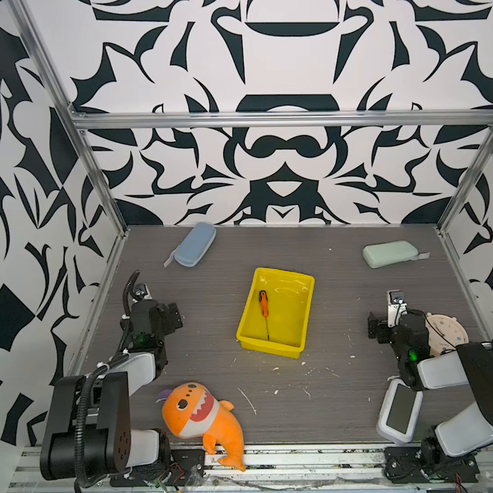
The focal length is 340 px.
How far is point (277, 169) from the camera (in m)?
1.10
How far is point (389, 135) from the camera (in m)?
1.01
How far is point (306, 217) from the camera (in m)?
1.27
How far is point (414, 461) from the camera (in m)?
0.75
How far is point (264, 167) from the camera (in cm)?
110.0
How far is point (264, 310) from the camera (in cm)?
99.5
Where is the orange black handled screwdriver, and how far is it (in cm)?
(263, 295), 102.1 cm
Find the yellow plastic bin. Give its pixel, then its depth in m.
(290, 295), 1.047 m
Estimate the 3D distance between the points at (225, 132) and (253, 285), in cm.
45.9
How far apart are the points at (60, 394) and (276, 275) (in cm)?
64.9
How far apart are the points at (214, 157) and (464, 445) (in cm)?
95.2
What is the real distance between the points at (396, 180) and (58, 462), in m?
1.12
